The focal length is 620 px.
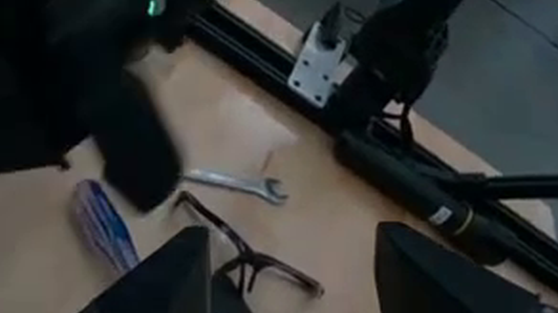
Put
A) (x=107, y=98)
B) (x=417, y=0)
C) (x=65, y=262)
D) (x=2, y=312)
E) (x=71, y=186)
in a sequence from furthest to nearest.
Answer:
(x=417, y=0) > (x=71, y=186) > (x=65, y=262) > (x=2, y=312) > (x=107, y=98)

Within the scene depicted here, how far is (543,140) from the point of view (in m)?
3.397

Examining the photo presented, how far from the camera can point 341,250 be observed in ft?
1.981

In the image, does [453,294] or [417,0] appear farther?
[417,0]

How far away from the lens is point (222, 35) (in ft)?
2.339

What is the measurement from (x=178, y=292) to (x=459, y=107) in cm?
314.2

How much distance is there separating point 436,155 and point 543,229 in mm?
174

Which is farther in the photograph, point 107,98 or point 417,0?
point 417,0

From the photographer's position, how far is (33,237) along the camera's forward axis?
1.389 feet

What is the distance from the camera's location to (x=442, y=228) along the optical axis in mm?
710

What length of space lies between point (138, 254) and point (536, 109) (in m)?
3.561

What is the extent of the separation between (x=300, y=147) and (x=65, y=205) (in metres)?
0.293

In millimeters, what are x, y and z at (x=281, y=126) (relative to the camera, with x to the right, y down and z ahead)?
(2, -33, 687)

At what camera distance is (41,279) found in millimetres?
407

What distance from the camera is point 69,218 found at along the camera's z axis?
1.479 feet

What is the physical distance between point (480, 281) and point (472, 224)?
65.5 cm

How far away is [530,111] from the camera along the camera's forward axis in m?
3.581

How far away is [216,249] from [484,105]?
9.792ft

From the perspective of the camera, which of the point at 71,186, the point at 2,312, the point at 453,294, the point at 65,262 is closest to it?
the point at 453,294

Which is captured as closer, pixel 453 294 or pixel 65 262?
pixel 453 294

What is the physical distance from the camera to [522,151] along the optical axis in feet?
10.309

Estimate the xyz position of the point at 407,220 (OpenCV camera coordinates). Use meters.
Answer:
(0.142, 0.071, 0.705)

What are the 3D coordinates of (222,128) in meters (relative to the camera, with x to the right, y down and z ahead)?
(-0.058, -0.028, 0.627)
